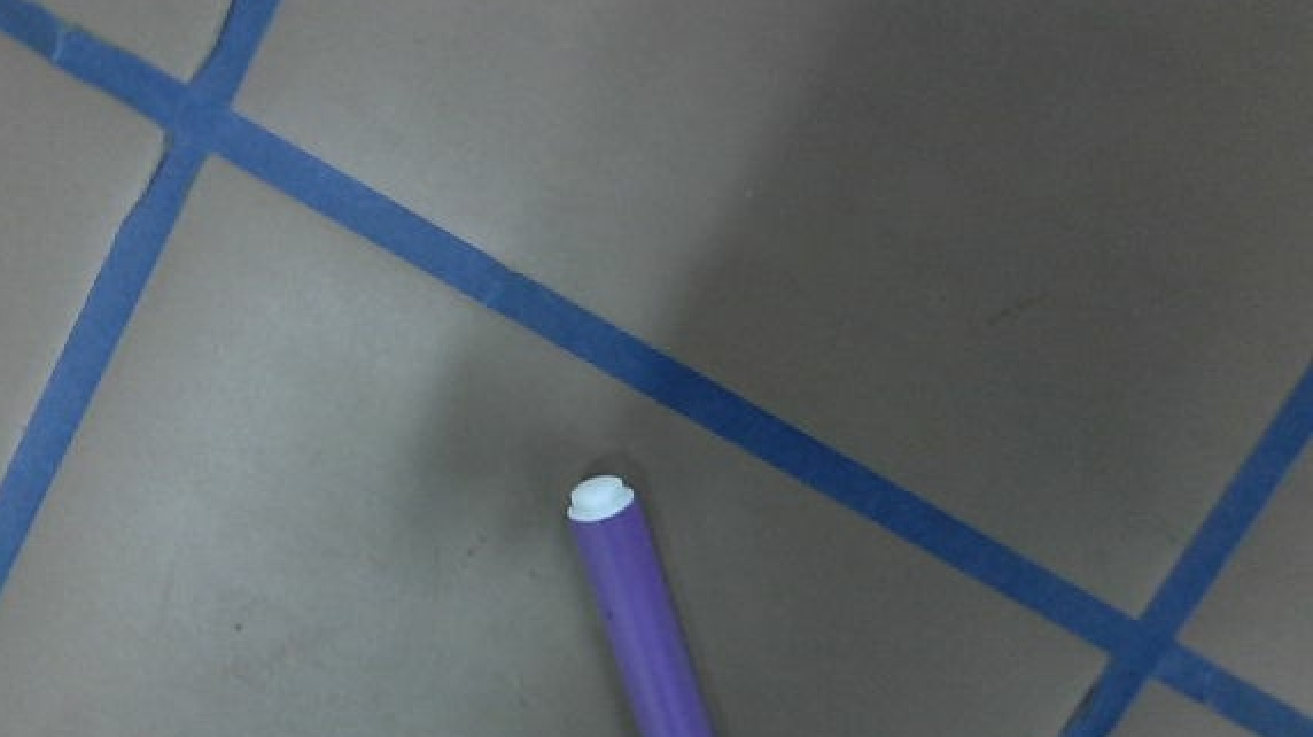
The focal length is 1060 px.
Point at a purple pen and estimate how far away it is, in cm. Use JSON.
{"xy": [607, 515], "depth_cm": 22.8}
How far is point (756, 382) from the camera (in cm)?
23.4
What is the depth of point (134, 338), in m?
0.233
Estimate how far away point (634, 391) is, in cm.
23.5
